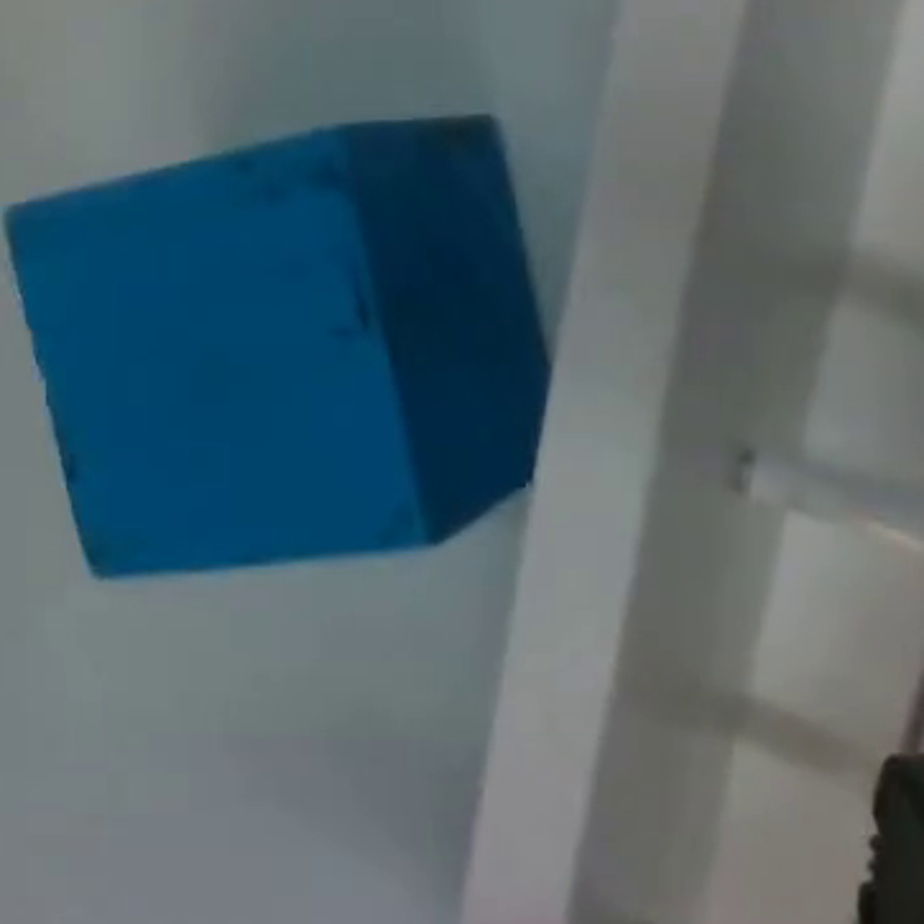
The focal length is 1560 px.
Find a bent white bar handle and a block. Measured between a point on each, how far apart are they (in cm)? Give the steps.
Bent white bar handle: pixel (904, 514), depth ≈ 20.3 cm
Block: pixel (333, 284), depth ≈ 18.3 cm
Difference in the image plane ≈ 7.8 cm
Depth difference = 20.3 - 18.3 = 2.0 cm
Straight-line distance = √(difference in the image plane² + depth difference²) = √(7.8² + 2.0²) = 8.1 cm
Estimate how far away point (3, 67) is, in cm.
26.8
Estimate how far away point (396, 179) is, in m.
0.191
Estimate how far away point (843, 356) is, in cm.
20.4
